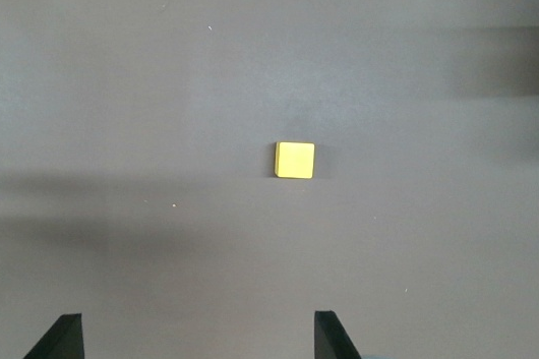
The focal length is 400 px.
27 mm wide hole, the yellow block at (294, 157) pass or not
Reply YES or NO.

NO

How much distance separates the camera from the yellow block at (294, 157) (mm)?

558 mm

